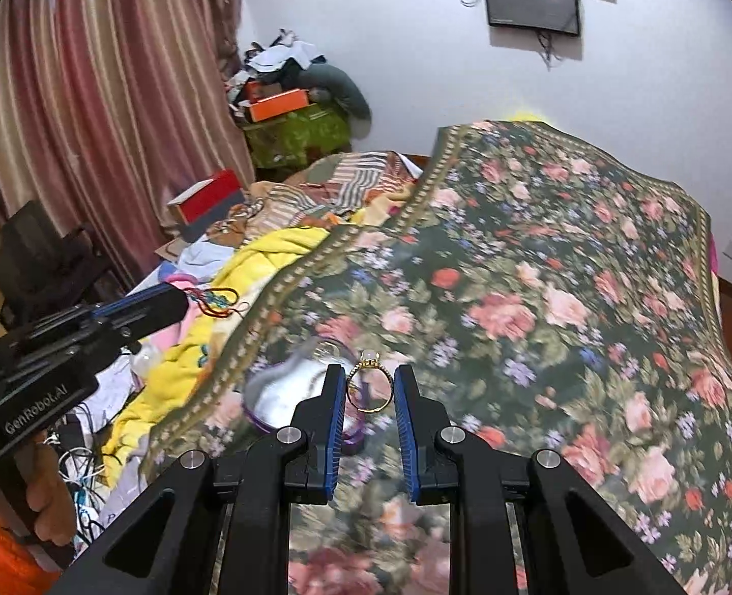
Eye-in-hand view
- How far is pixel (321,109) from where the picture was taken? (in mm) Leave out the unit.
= 1441
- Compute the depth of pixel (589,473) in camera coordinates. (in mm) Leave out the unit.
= 178
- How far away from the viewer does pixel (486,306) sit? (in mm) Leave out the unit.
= 290
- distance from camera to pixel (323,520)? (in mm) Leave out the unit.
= 182
